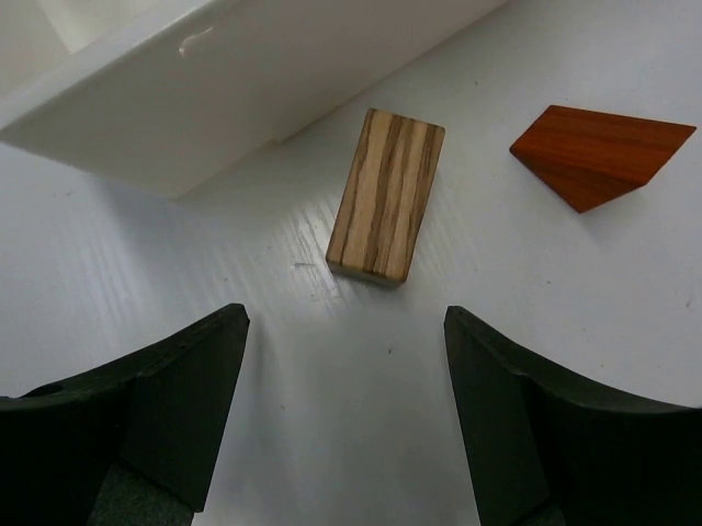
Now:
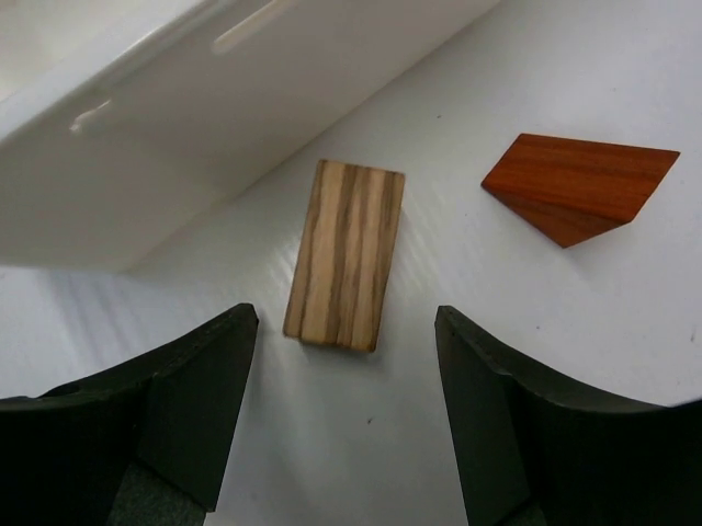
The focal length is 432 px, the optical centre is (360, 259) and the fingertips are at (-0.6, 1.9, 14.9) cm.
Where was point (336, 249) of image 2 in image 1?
[379, 189]
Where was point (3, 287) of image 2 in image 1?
[59, 187]
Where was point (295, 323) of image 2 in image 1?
[337, 251]
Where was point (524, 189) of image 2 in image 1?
[549, 153]
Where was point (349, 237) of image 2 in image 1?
[391, 179]
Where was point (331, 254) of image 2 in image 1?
[374, 193]
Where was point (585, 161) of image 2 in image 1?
[608, 132]
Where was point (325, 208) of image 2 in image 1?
[371, 152]
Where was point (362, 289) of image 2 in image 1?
[399, 226]
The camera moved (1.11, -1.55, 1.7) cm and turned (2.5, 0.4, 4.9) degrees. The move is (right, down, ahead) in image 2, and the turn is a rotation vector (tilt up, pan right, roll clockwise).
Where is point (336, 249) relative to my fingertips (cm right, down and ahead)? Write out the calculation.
Same point in image 1: (379, 189)
Lens distortion: small
Corrected for the turn = (379, 189) rotated by (-2.5, -0.4, -4.9) degrees = (371, 207)
Shift in y = 207 - 249 = -42 px
Pixels from centre = 207 - 259 = -52 px
Depth = (focal length * move down - pixels from centre * move ahead) / shift = (432 * (-1.55) - (-52) * 1.7) / (-42) = (-669.6 - (-88.4)) / (-42) = -581.2 / (-42) = 13.8 cm
Right of the camera = (x - centre x) * depth / focal length = (336 - 360) * 13.8 / 432 = -0.8 cm
Down from the camera = (y - centre y) * depth / focal length = (249 - 259) * 13.8 / 432 = -0.3 cm
Offset = (right, down, depth) - fingertips = (-0.8, -0.3, 13.8) - (-0.6, 1.9, 14.9) = (-0.2, -2.2, -1.1) cm
Is that point where the fingertips would close? no
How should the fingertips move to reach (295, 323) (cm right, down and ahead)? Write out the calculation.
Same point in image 1: (337, 251)
Lens distortion: small
Corrected for the turn = (337, 251) rotated by (-2.5, -0.4, -4.9) degrees = (334, 272)
Shift in y = 272 - 323 = -51 px
Pixels from centre = 272 - 259 = 13 px
Depth = (focal length * move down - pixels from centre * move ahead) / shift = (432 * (-1.55) - 13 * 1.7) / (-51) = (-669.6 - 22.1) / (-51) = -691.7 / (-51) = 13.6 cm
Right of the camera = (x - centre x) * depth / focal length = (295 - 360) * 13.6 / 432 = -2.0 cm
Down from the camera = (y - centre y) * depth / focal length = (323 - 259) * 13.6 / 432 = 2.0 cm
Offset = (right, down, depth) - fingertips = (-2.0, 2.0, 13.6) - (-0.6, 1.9, 14.9) = (-1.4, 0.1, -1.3) cm
Is that point where the fingertips would close? yes
